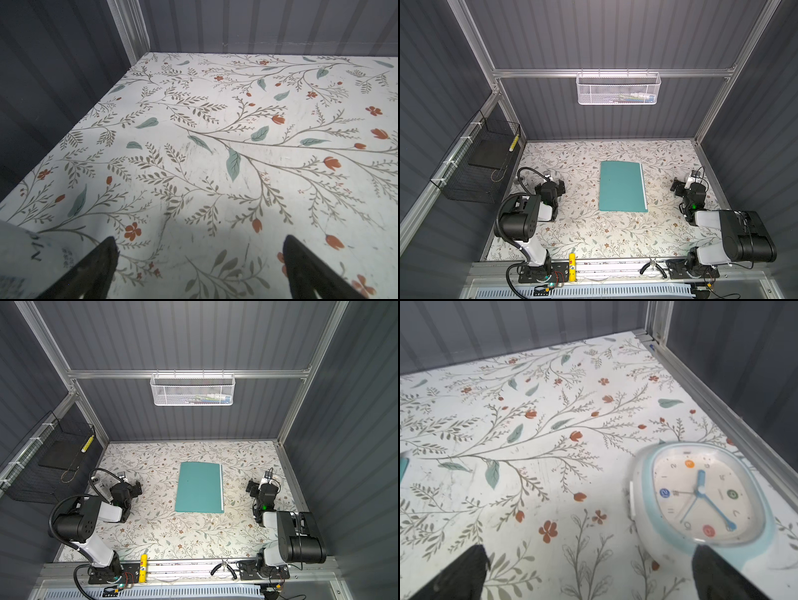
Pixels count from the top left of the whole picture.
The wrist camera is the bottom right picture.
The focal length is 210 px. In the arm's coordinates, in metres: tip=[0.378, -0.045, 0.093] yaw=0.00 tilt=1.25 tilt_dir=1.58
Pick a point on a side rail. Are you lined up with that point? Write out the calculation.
Side rail: pixel (758, 447)
Spot straight below the gripper: (594, 598)
Error right in the picture ≈ 0.205 m
Error up in the picture ≈ 0.142 m
Picture right, in the arm's axes = (cos(yaw), sin(yaw)) = (cos(0.00), sin(0.00)) = (1.000, 0.000)
Picture up, in the arm's axes = (-sin(yaw), cos(yaw)) = (0.000, 1.000)
Move = error right * picture right + error up * picture up = 0.205 * (1.000, 0.000) + 0.142 * (0.000, 1.000) = (0.205, 0.142) m
Goal = tip + move = (0.378, -0.045) + (0.205, 0.142) = (0.583, 0.097) m
Length of the move = sqrt(0.205^2 + 0.142^2) = 0.249 m
Lined up (within 0.02 m)? 0.249 >= 0.02, so no
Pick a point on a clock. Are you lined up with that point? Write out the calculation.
Clock: pixel (702, 500)
Spot straight below the gripper: (594, 598)
Error right in the picture ≈ 0.082 m
Error up in the picture ≈ 0.047 m
Picture right, in the arm's axes = (cos(yaw), sin(yaw)) = (cos(0.00), sin(0.00)) = (1.000, 0.000)
Picture up, in the arm's axes = (-sin(yaw), cos(yaw)) = (0.000, 1.000)
Move = error right * picture right + error up * picture up = 0.082 * (1.000, 0.000) + 0.047 * (0.000, 1.000) = (0.082, 0.047) m
Goal = tip + move = (0.378, -0.045) + (0.082, 0.047) = (0.460, 0.002) m
Length of the move = sqrt(0.082^2 + 0.047^2) = 0.095 m
Lined up (within 0.02 m)? 0.095 >= 0.02, so no
